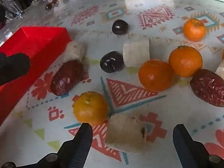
Query: Please check if the pale chunk at (128, 134)'s width goes beyond 0.04 m. Answer yes or no.
Result: no
